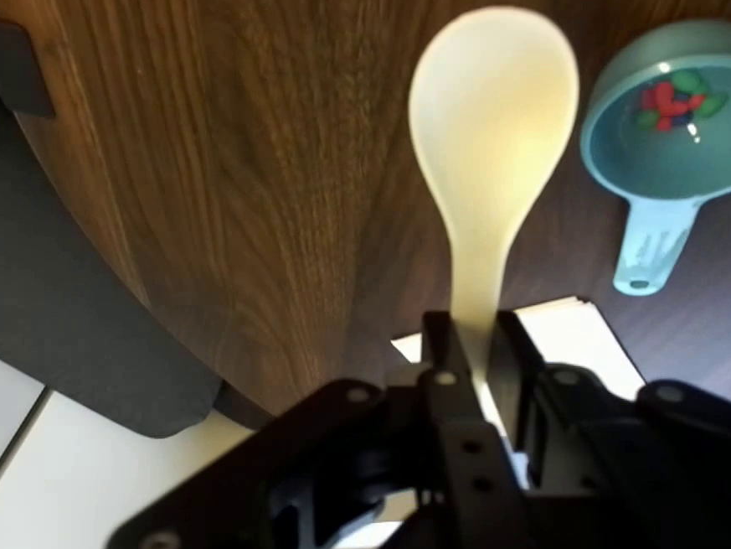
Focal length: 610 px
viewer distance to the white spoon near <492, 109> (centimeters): 14.3
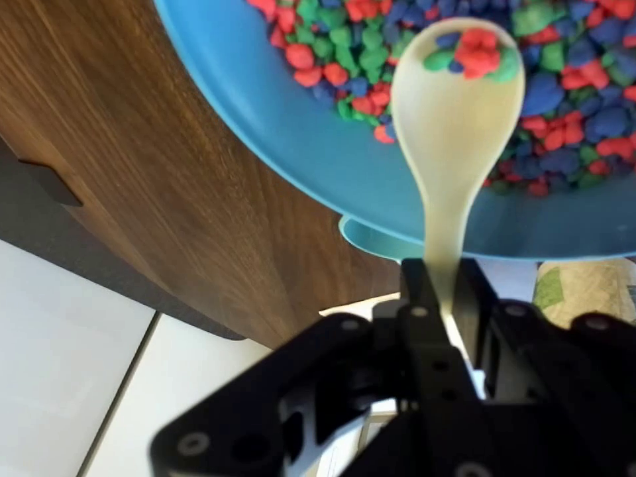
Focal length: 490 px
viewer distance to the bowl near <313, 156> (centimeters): 17.4
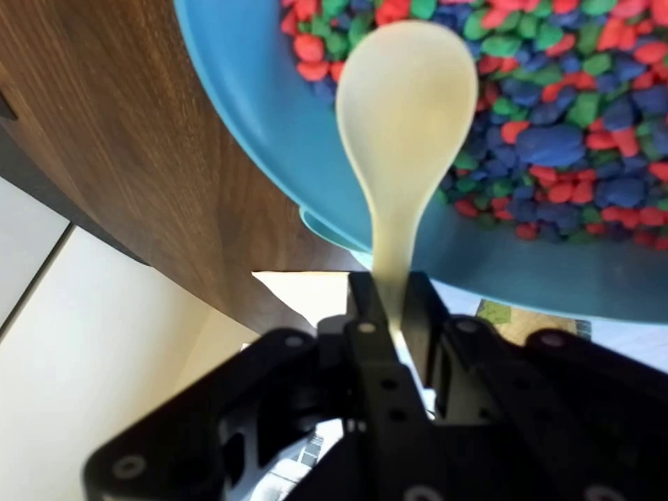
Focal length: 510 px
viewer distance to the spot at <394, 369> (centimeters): 10.3
